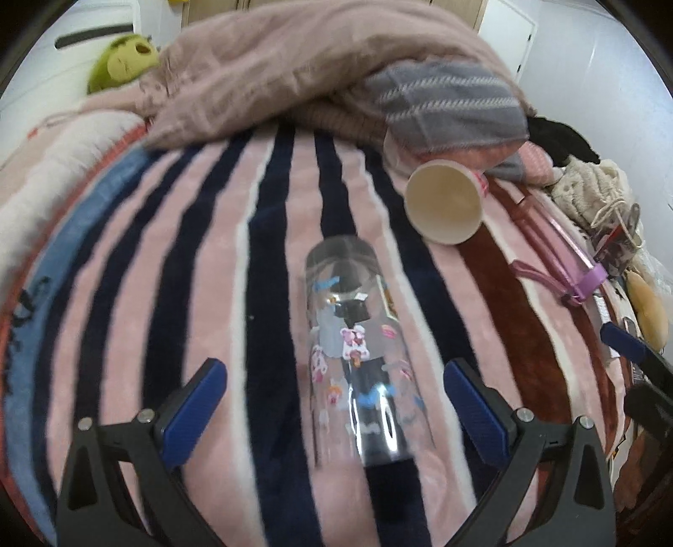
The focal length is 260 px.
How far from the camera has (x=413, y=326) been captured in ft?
0.616

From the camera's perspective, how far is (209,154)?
0.310 m

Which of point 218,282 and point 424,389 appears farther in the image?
point 218,282

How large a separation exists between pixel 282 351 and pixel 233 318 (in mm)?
42

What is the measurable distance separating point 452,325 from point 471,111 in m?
0.304

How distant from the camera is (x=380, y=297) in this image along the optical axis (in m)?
0.150

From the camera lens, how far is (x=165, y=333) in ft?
0.484

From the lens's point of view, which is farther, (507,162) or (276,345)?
(507,162)

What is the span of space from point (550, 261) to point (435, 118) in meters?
0.256

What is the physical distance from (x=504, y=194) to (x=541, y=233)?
0.389ft

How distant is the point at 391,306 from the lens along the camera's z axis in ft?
0.495

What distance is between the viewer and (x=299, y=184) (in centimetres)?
27.5

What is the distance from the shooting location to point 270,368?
0.152 metres

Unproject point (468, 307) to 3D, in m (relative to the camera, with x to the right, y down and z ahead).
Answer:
(0.114, 0.019, 0.202)

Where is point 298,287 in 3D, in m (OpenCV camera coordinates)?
(-0.028, 0.002, 0.192)

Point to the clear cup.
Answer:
(358,358)

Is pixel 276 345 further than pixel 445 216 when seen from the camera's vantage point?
No

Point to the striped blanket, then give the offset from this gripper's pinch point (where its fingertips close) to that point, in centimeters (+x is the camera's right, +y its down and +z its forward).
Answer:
(261, 295), offset (-5.4, -2.8, 5.1)

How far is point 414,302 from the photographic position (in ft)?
0.661
